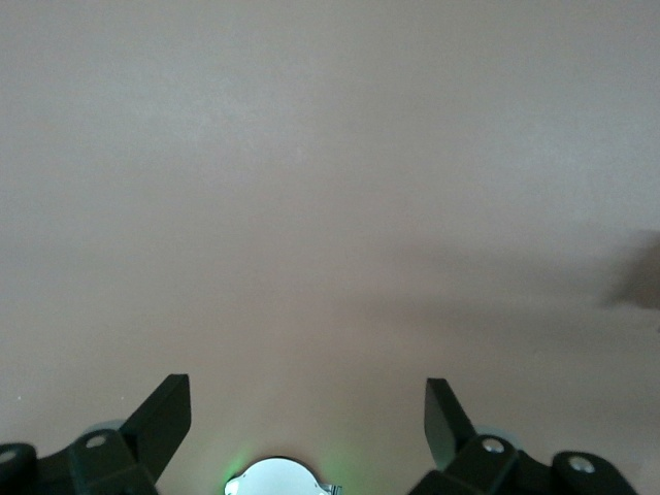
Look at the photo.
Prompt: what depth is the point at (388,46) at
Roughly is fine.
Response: 53 cm

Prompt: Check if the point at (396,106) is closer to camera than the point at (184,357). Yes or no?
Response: yes

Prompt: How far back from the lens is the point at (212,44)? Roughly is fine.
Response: 54 cm

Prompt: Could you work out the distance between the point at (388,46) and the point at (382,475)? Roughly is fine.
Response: 66 cm

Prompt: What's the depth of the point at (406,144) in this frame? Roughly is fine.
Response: 56 cm

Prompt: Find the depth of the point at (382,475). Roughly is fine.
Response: 66 cm

